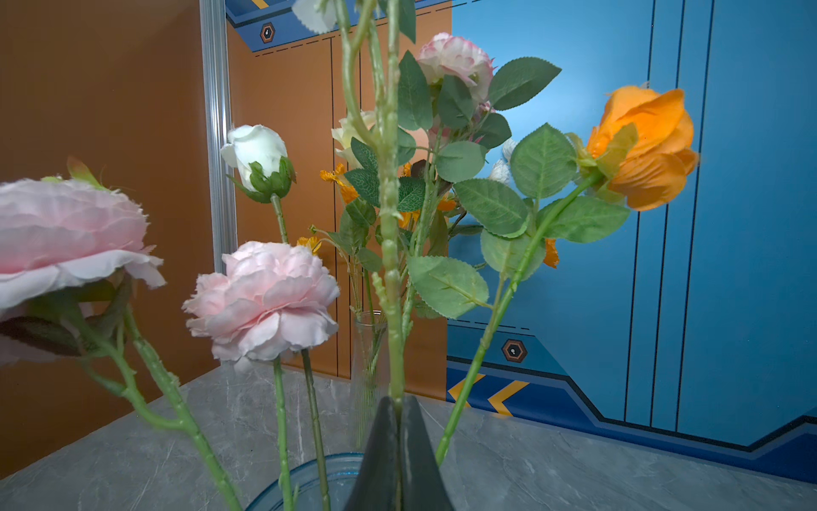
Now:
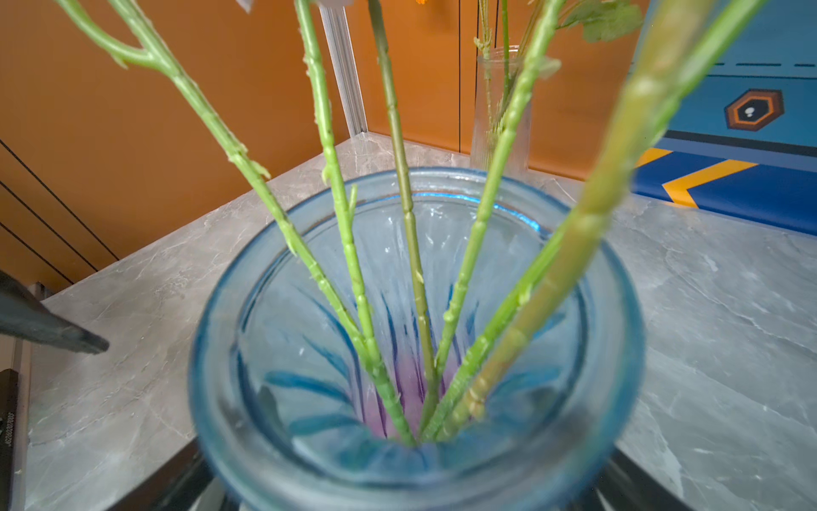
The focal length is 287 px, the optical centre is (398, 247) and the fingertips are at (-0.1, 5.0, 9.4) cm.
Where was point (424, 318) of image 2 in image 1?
out of view
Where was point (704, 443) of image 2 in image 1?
out of view
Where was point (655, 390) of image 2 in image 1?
out of view
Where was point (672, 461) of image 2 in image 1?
out of view
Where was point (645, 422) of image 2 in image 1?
out of view
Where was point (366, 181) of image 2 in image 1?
[298, 472]
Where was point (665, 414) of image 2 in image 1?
out of view
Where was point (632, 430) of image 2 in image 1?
out of view
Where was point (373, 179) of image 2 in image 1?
[303, 470]
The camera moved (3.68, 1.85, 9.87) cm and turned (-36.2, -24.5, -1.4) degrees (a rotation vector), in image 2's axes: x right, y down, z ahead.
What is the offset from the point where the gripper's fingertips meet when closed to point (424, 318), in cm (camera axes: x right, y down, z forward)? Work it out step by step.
Same point in image 1: out of view, so can't triangulate
Depth ≈ 11.9 cm
Right of the camera = (x − centre x) × depth / focal length = (424 − 398) × 11.9 / 287 = 1.1 cm
Down from the camera = (y − centre y) × depth / focal length = (318 − 247) × 11.9 / 287 = 2.9 cm
Offset = (right, down, depth) − fingertips = (1.1, 2.9, 11.9) − (-0.1, 5.0, 9.4) = (1.2, -2.1, 2.5) cm
Between the fingers? no
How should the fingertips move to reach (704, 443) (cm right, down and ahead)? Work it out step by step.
Same point in image 1: out of view, so can't triangulate
Depth ≈ 21.2 cm
Right of the camera ≈ 22.6 cm
Down from the camera ≈ 13.6 cm
Offset = (right, down, depth) − fingertips = (22.6, 13.6, 21.2) − (-0.1, 5.0, 9.4) = (22.7, 8.6, 11.8) cm
Between the fingers? no
